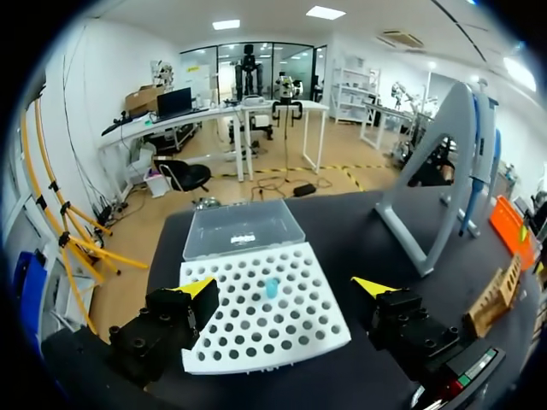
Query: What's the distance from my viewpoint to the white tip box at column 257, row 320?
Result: 12cm
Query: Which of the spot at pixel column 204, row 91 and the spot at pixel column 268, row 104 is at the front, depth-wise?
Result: the spot at pixel column 268, row 104
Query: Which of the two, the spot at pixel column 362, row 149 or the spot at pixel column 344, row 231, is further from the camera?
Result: the spot at pixel column 362, row 149
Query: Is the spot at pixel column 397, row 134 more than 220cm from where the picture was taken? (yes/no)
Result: yes
